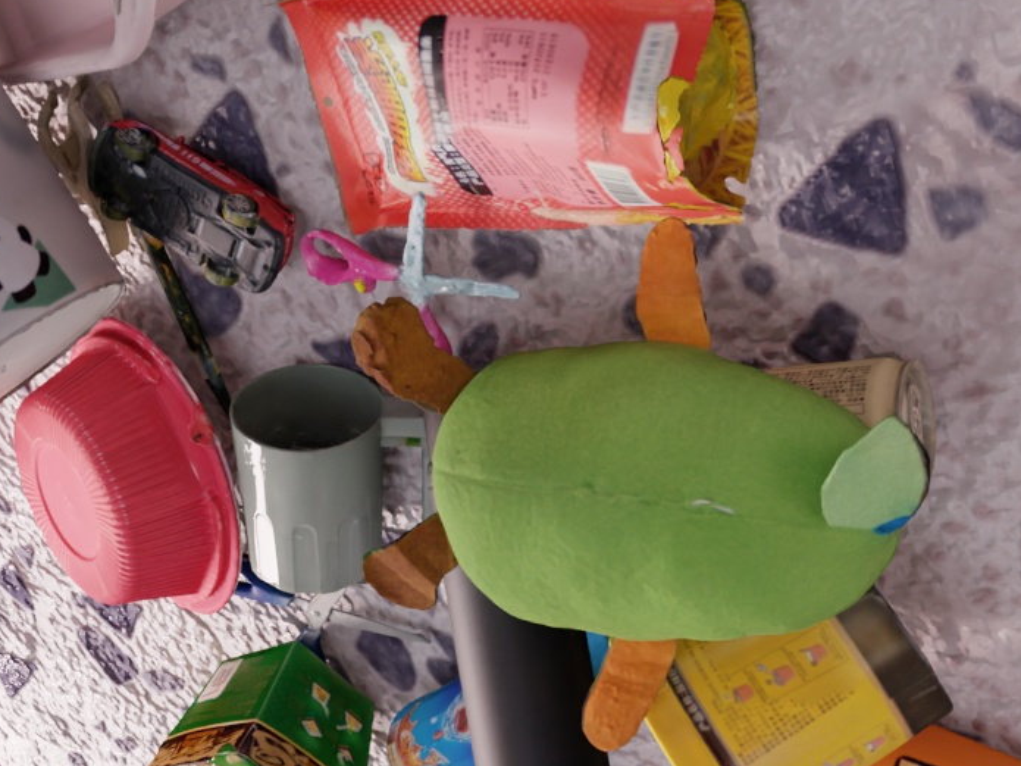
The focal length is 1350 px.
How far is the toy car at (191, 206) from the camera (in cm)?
71.0
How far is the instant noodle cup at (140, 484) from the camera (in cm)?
80.9
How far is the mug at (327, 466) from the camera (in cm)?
74.7
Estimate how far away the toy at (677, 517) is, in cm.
56.8
